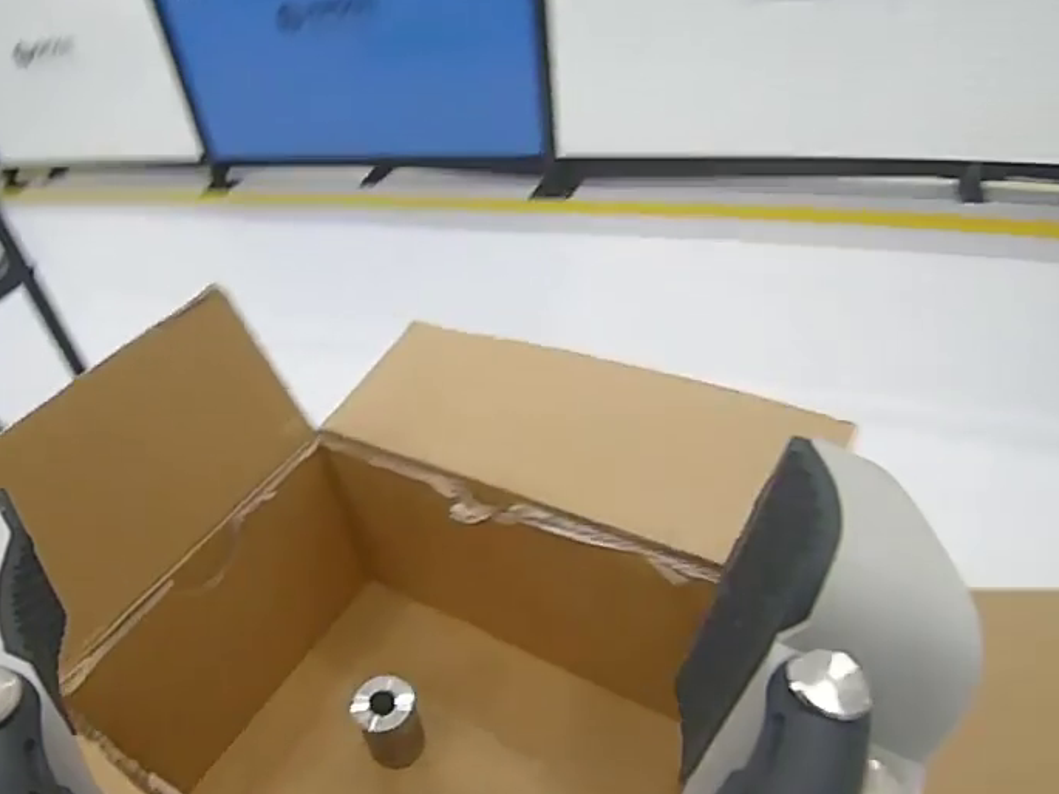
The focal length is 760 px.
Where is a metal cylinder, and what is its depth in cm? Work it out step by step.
Position in the image: (384, 711)
Edge pixels: (375, 677), (398, 768)
Size in the image = sqrt((398 - 375)^2 + (768 - 677)^2) = 94 px
True size: about 5.9 cm
Depth = focal length * true size / size in the image = 760 * 5.9 / 94 = 47.7 cm
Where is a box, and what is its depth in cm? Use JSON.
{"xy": [507, 524], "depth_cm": 43.4}
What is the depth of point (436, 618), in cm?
55.9
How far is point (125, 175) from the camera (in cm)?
327.6
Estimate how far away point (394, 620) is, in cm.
56.7
